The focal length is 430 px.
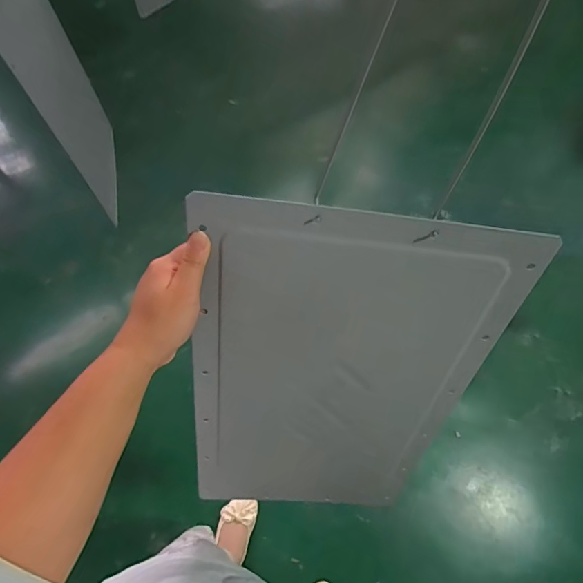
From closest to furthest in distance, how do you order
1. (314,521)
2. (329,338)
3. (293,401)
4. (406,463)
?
(329,338)
(293,401)
(406,463)
(314,521)

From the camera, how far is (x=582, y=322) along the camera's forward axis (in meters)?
1.443

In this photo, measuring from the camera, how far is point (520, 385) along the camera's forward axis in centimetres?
143.1

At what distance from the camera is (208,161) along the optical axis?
245.3 cm

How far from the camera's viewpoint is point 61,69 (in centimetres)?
79.0

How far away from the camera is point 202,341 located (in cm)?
44.7

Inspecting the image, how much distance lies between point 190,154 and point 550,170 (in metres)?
1.829

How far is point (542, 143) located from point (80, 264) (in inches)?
86.59

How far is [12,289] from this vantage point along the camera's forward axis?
67.45 inches

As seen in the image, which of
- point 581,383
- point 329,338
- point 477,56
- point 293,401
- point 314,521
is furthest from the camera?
point 477,56

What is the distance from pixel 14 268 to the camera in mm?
1697

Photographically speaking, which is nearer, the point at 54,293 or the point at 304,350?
the point at 304,350

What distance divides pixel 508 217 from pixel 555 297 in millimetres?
384

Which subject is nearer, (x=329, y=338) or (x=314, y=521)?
(x=329, y=338)

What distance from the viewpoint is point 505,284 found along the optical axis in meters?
0.392

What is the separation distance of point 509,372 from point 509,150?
116.1 centimetres

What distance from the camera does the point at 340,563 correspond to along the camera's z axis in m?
1.185

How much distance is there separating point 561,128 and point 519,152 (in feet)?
0.736

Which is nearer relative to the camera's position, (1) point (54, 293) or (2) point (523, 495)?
(2) point (523, 495)

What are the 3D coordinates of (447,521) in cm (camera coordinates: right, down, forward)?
(45.8, 67.5, 125.4)

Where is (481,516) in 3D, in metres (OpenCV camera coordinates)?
(0.558, 0.662, 1.255)

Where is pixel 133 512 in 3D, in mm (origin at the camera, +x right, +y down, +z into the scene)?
(-438, 613, 1183)

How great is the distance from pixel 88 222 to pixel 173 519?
1.232 meters
